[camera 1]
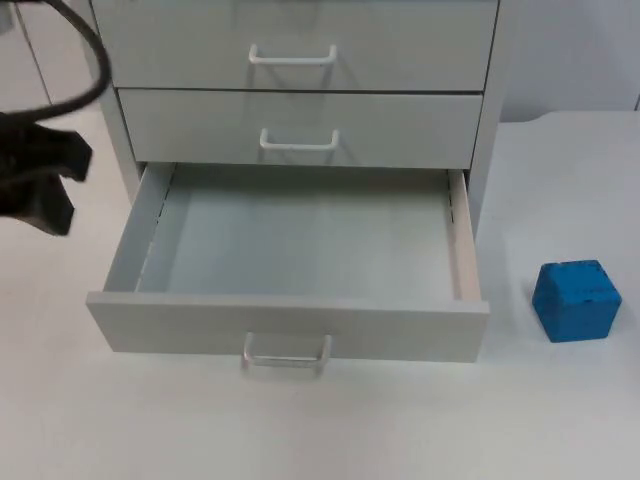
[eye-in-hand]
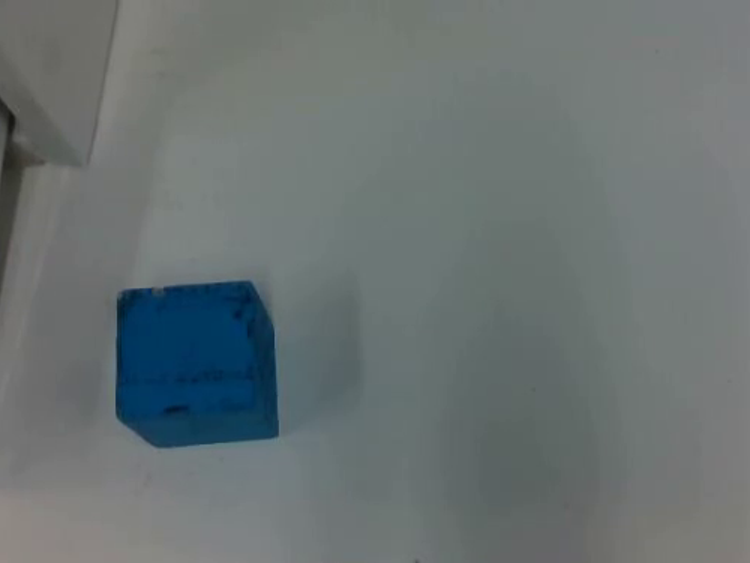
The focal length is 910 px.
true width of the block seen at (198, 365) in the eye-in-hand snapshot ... 6.2 cm
